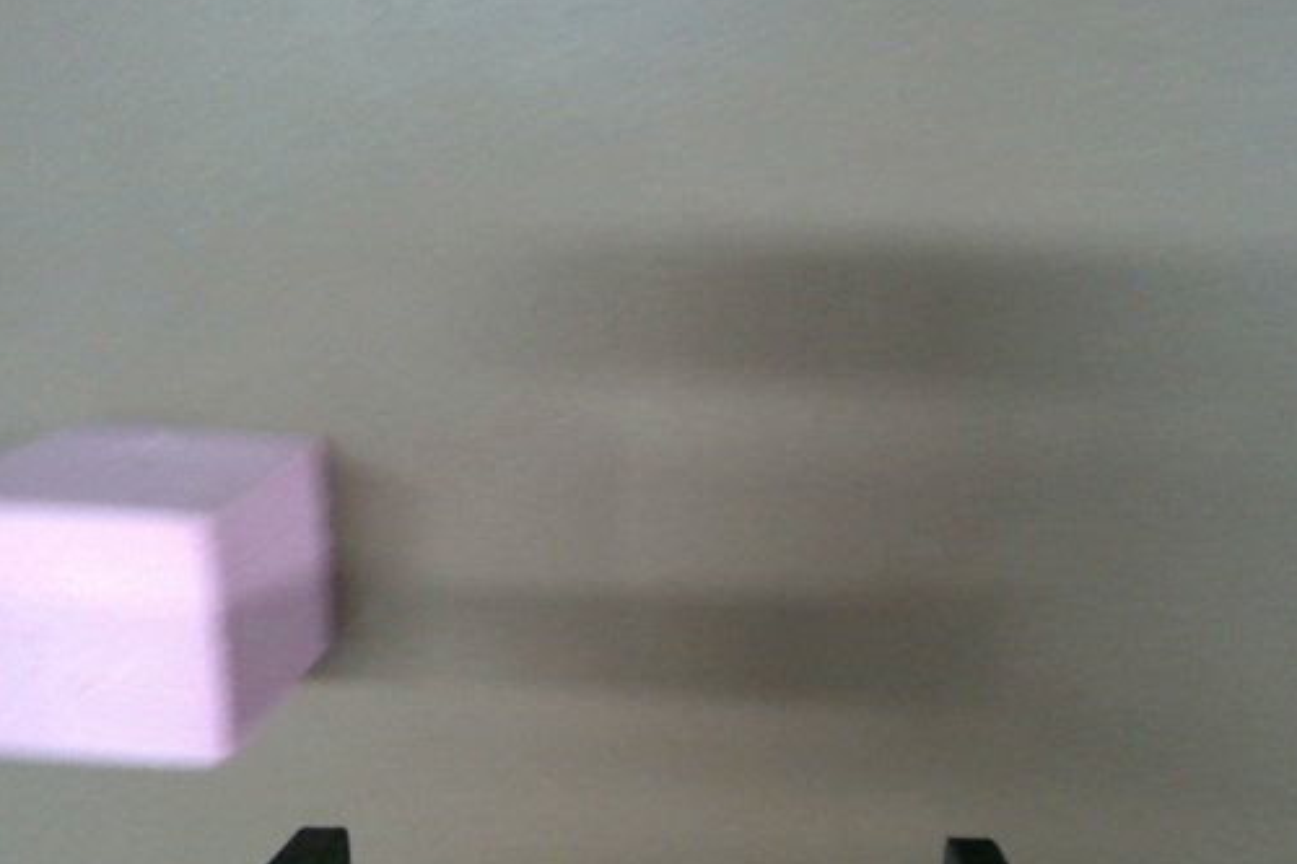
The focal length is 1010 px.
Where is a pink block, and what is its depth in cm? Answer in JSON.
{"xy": [118, 582], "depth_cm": 21.0}
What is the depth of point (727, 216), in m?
0.241
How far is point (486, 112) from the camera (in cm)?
23.4
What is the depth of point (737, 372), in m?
0.253
